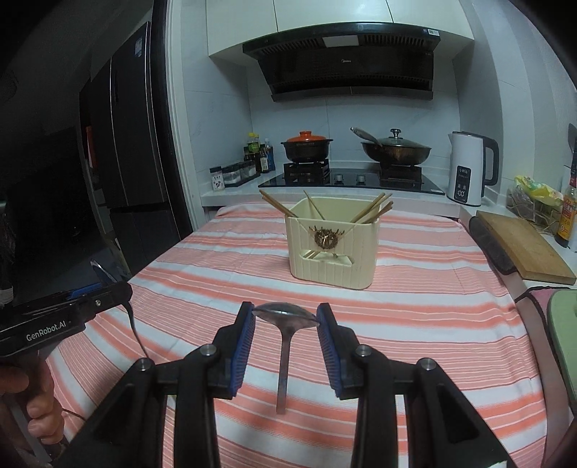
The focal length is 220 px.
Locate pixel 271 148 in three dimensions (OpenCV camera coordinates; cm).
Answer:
(-7.8, -61.0, 124.5)

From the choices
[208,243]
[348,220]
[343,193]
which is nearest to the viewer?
[348,220]

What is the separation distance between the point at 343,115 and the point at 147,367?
1.315m

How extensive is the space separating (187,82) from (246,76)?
551 millimetres

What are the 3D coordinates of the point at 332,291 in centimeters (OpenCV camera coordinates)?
(8.4, 7.5, 37.6)

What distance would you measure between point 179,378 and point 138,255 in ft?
5.189

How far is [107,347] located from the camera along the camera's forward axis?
27.3cm

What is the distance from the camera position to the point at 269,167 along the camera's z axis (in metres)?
1.268

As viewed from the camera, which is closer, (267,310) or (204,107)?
(267,310)

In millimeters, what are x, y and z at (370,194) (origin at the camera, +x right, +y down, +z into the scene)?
(287, -181, 682)

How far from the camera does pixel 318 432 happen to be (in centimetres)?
17.0

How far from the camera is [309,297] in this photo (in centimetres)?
37.0

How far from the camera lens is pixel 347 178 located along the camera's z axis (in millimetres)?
898

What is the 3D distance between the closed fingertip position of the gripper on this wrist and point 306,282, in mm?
287

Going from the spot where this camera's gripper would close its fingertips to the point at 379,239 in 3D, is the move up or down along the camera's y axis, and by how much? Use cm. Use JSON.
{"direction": "up", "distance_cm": 5.8}

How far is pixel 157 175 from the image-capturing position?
88.5 centimetres

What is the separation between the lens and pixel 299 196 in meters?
0.751

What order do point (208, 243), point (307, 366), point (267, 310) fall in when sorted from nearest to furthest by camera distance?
point (267, 310)
point (307, 366)
point (208, 243)

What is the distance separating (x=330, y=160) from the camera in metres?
1.200

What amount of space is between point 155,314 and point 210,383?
0.378 m

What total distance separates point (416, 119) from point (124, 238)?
201.1 cm

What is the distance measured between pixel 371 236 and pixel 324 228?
0.075m

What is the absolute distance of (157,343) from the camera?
29.4 cm

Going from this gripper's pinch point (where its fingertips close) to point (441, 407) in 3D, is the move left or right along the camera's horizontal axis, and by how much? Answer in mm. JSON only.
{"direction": "right", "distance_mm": 51}

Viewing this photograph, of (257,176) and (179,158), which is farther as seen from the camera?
(257,176)

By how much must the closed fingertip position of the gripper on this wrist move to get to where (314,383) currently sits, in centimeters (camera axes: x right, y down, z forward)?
(3.4, 12.5, 9.9)

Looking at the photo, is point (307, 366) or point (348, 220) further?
point (348, 220)
